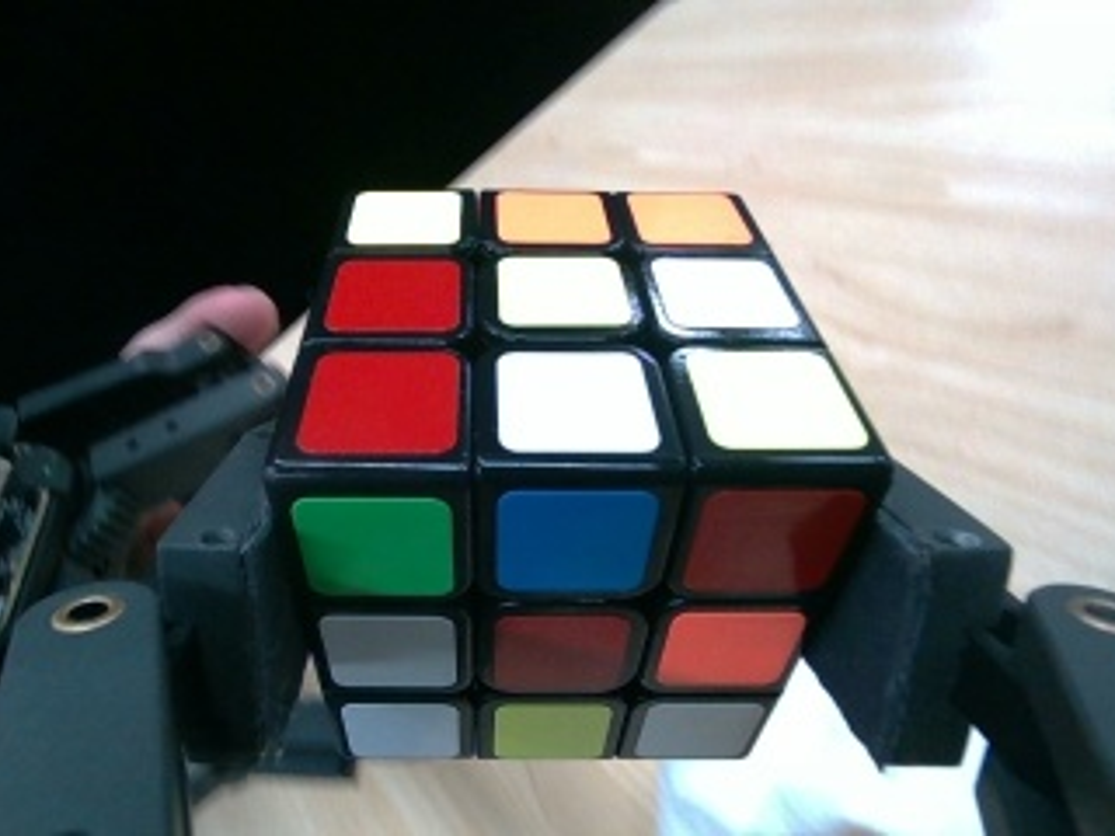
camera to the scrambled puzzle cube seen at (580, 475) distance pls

The depth is 7.0cm.

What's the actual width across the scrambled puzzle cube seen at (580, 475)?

Somewhere near 5.8cm.

